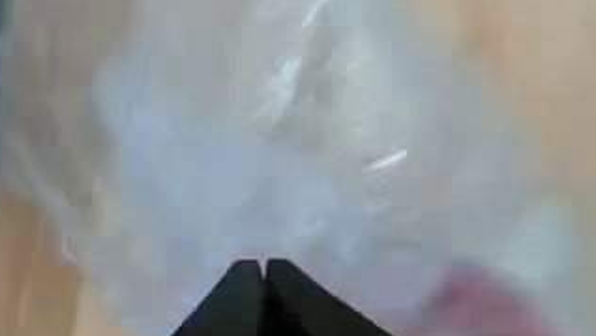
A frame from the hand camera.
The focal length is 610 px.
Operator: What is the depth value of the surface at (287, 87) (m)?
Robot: 0.244 meters.
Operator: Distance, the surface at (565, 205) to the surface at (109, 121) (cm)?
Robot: 18.4 centimeters.
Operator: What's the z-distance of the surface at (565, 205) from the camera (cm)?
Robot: 25.6 centimeters.
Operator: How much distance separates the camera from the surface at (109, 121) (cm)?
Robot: 23.4 centimeters.
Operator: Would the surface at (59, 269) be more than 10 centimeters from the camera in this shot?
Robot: Yep.
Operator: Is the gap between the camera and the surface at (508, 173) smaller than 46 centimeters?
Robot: Yep.
